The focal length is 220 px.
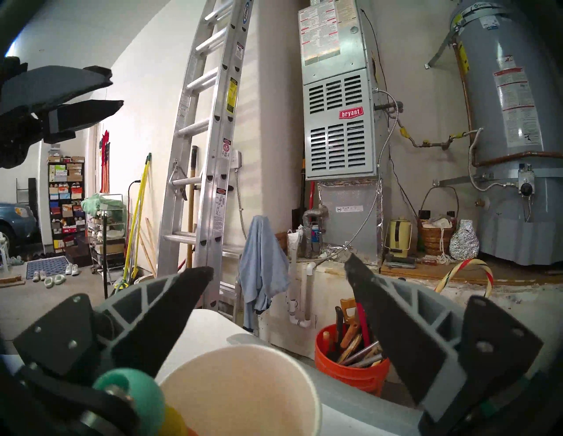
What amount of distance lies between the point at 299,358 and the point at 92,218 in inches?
113.85

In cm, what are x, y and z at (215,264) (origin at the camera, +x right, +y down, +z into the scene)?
(-29.7, 24.6, 101.1)

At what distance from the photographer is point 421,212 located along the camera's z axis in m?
1.23

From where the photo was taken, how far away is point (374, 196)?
1.10 metres

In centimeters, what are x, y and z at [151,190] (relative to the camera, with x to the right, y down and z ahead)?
(-124.3, -22.8, 201.4)

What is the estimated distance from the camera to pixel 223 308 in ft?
4.15

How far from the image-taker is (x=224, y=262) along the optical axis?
4.516ft

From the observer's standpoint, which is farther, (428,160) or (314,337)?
(428,160)

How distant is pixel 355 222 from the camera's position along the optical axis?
117.3 cm

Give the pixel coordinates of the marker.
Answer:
[134,395]

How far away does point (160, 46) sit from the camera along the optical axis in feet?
6.03

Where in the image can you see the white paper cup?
[243,393]

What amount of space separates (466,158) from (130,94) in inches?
132.08

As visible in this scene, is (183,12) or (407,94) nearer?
(407,94)

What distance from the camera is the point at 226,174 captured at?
105.8cm

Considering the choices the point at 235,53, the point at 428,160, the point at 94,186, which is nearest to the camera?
the point at 235,53

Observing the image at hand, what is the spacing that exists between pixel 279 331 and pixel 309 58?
5.232ft

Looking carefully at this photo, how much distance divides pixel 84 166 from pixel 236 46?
174.10 inches

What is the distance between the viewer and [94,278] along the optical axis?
97.37 inches
